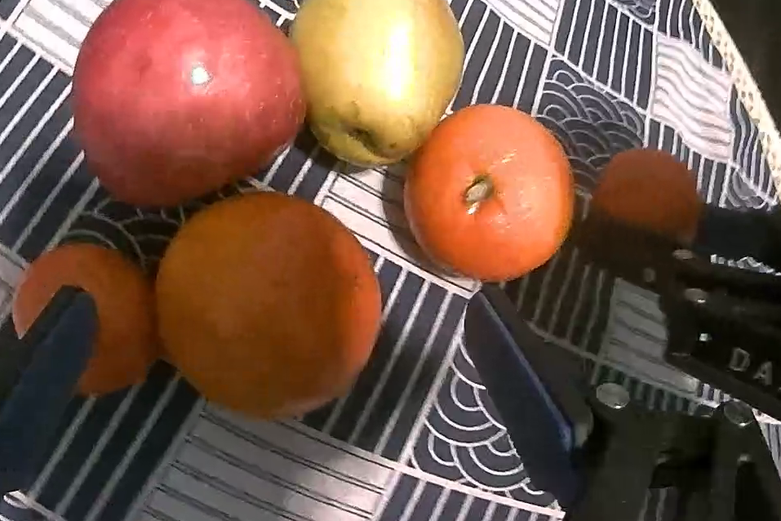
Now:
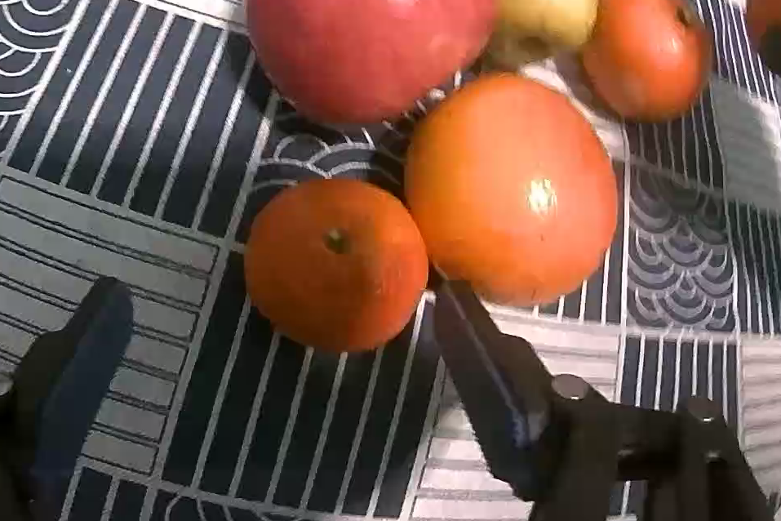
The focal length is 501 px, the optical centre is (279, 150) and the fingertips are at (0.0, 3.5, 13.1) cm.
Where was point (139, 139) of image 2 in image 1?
out of view
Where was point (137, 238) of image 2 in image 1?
out of view
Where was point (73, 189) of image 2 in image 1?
out of view
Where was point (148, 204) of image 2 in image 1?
out of view
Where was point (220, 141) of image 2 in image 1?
[56, 186]
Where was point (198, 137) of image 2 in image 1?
[41, 178]
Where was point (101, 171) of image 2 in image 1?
out of view
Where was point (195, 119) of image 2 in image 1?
[43, 163]
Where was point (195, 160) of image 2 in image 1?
[32, 197]
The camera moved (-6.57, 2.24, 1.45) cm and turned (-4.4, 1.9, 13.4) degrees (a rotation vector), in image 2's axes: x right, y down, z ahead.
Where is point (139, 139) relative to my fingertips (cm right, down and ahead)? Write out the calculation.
Same point in image 1: out of view, so can't triangulate
Depth ≈ 15.0 cm
Right of the camera = (x - centre x) * depth / focal length = (139 - 279) * 15.0 / 501 = -4.2 cm
Down from the camera = (y - centre y) * depth / focal length = (139 - 150) * 15.0 / 501 = -0.3 cm
Offset = (right, down, depth) - fingertips = (-4.2, -0.3, 15.0) - (0.0, 3.5, 13.1) = (-4.2, -3.8, 1.9) cm
Between the fingers? no
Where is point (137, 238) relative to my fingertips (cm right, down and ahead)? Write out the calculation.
Same point in image 1: out of view, so can't triangulate
Depth ≈ 13.9 cm
Right of the camera ≈ -4.1 cm
Down from the camera ≈ 2.5 cm
Offset = (right, down, depth) - fingertips = (-4.1, 2.5, 13.9) - (0.0, 3.5, 13.1) = (-4.1, -1.0, 0.8) cm
Between the fingers? maybe
